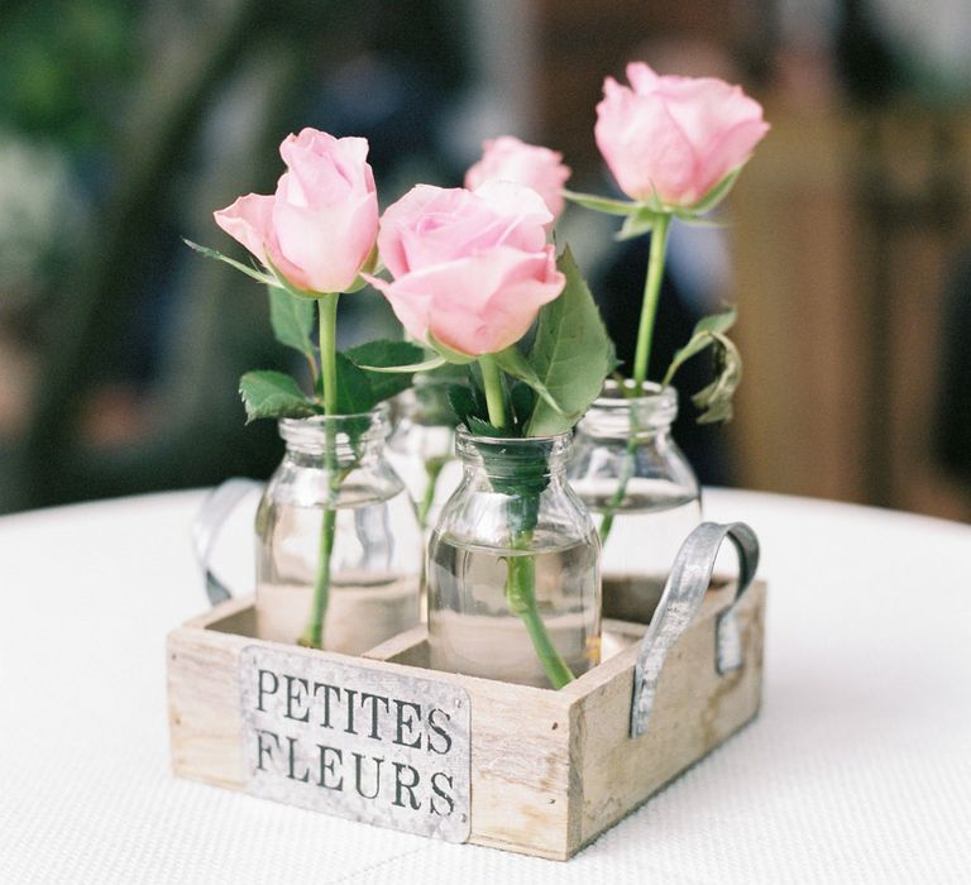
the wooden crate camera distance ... 62 cm
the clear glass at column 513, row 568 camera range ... 63 cm
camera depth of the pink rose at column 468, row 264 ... 57 cm
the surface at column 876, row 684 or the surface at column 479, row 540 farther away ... the surface at column 876, row 684
